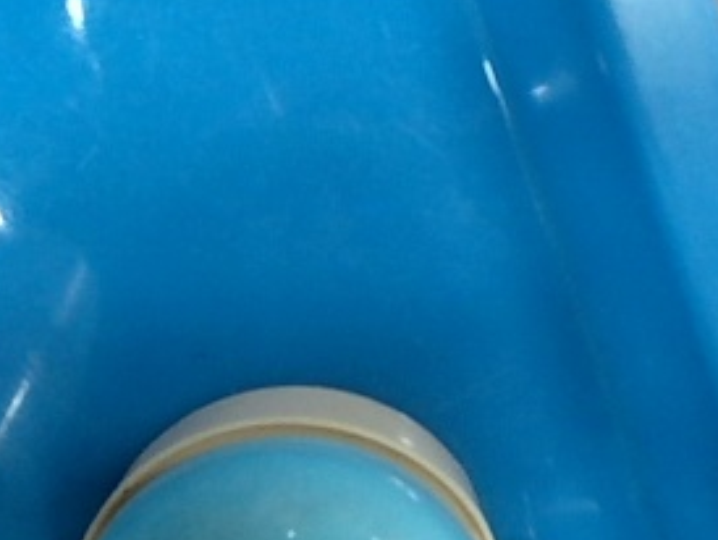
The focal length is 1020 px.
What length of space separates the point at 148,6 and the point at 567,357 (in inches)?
3.15

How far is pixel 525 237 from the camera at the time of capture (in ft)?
0.484

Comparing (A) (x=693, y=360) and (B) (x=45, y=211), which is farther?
(B) (x=45, y=211)

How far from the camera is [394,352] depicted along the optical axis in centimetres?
15.0

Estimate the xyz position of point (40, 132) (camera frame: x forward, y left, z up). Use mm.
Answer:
(150, 47, 21)

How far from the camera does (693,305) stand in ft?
0.395

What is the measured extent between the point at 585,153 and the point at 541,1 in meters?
0.021

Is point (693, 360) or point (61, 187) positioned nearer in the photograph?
point (693, 360)

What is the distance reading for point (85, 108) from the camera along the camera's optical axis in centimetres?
14.9

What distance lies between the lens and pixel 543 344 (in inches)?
5.85

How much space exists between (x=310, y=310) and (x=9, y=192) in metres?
0.049

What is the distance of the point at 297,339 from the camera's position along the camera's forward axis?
0.151 meters

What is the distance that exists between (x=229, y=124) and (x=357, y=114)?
1.9cm

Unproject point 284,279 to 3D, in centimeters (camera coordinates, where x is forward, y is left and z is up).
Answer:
(15.0, 1.1, -0.1)

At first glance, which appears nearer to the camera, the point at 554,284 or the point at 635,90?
the point at 635,90

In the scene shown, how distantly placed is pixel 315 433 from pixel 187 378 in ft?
0.097

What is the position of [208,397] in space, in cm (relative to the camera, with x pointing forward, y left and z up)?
(15.3, 2.3, -1.9)

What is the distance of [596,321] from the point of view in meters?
0.146

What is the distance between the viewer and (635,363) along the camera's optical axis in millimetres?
142

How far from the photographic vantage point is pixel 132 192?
0.150 m

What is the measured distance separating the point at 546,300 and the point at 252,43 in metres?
0.057
